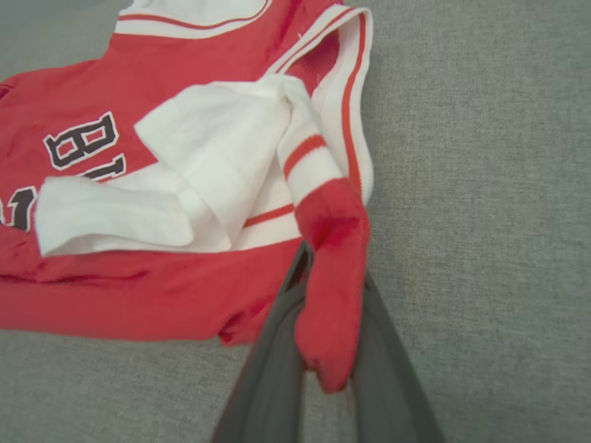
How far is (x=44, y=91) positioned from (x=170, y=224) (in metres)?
0.20

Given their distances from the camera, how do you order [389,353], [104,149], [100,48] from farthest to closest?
[100,48] → [104,149] → [389,353]

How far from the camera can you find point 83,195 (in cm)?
11.7

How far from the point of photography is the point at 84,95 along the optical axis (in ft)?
0.68

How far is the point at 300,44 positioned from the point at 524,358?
0.17m

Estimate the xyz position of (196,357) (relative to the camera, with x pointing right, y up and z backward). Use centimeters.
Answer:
(-4.3, -6.0, -13.7)

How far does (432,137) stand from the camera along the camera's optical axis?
139 mm

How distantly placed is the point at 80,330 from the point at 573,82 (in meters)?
0.25

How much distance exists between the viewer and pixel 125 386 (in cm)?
14.3

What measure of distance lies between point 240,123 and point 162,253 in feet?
0.20

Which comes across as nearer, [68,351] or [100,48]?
[68,351]

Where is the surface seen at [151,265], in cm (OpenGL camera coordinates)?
(-5.9, -1.8, -12.7)

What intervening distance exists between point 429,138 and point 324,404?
124mm

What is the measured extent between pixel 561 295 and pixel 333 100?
118 millimetres

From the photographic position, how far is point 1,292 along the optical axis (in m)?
0.15

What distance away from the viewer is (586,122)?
121mm

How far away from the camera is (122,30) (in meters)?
0.21

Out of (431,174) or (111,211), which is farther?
(431,174)

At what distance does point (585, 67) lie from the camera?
0.427 ft

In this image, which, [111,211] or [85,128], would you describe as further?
[85,128]

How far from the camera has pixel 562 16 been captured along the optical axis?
0.474 feet

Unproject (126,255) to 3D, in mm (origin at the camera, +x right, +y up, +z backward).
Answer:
(-70, -14, -130)

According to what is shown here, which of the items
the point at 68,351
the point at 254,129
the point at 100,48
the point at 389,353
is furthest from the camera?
the point at 100,48
